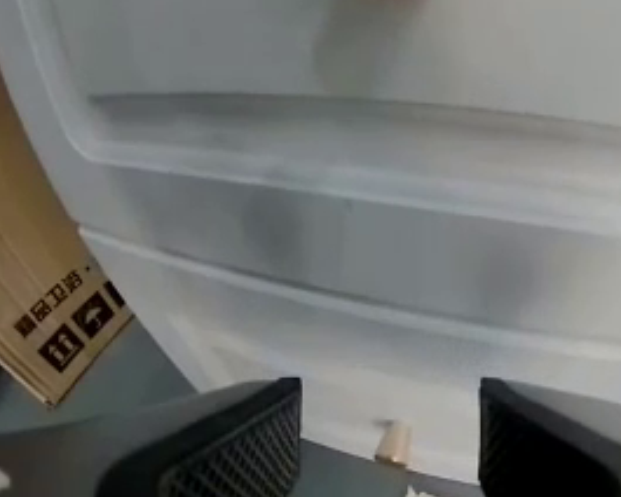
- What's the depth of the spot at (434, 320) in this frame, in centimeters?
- About 11.2 cm.
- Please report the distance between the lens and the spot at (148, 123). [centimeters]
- Maybe 10.9 cm.
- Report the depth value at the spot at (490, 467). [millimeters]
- It's roughly 83 mm from the lens.
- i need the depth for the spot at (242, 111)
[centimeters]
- About 9.0 cm from the camera.
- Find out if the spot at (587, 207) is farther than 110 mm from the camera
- no
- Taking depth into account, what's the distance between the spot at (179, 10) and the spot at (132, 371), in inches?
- Estimated: 19.9 in.
